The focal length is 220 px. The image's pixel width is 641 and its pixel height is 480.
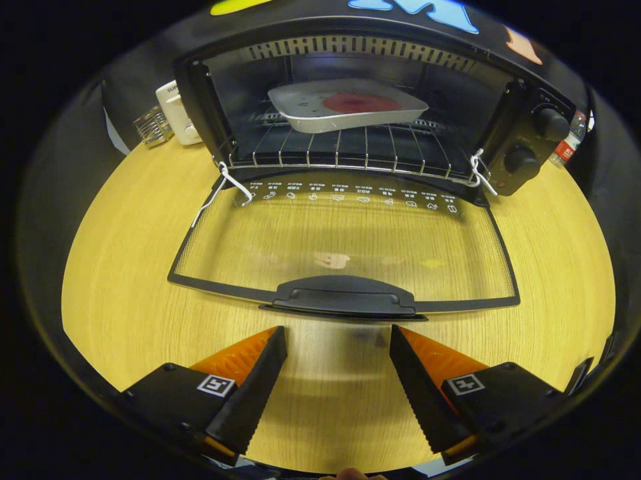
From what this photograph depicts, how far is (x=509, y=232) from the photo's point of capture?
6.86 inches

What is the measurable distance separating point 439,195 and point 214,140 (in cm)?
25.0

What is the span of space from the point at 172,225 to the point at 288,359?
8.61 inches

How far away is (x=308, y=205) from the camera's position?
21.3 centimetres

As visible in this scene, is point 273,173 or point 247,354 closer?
point 247,354

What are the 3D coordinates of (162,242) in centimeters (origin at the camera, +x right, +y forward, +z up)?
(-19.4, 20.9, -0.2)

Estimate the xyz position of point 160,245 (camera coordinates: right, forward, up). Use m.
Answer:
(-0.196, 0.207, -0.006)

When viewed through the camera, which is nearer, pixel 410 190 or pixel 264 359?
pixel 264 359

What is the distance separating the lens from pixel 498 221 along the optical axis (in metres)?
0.183

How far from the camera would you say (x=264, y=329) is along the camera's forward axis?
0.153 metres

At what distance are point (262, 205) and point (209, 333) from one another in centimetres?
15.2

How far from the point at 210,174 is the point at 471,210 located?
33.9 centimetres

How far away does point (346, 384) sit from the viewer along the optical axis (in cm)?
12.0

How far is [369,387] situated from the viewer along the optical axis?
0.382 ft

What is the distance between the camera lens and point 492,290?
143mm

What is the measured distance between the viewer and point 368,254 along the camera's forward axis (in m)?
0.180

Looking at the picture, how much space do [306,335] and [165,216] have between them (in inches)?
9.65

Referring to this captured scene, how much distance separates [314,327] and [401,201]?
16.2cm

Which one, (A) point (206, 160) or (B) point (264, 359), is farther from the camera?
(A) point (206, 160)

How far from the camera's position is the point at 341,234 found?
0.193 m

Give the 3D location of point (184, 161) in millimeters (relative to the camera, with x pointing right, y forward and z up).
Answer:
(-246, 299, 160)

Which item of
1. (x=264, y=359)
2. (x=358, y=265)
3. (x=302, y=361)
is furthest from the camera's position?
(x=358, y=265)

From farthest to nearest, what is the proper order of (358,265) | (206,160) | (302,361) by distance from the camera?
(206,160) > (358,265) > (302,361)
